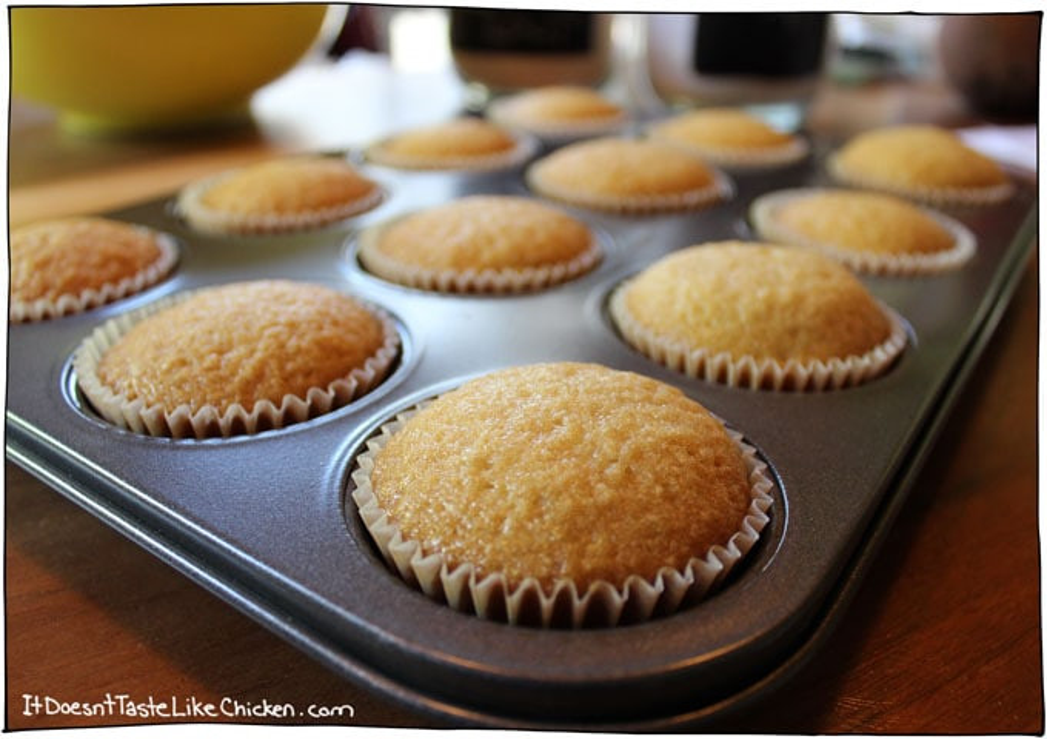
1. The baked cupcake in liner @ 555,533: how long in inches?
About 2.5 in.
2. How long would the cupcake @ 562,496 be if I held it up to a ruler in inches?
About 2.8 in.
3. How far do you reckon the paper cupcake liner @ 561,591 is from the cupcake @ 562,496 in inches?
About 0.7 in.
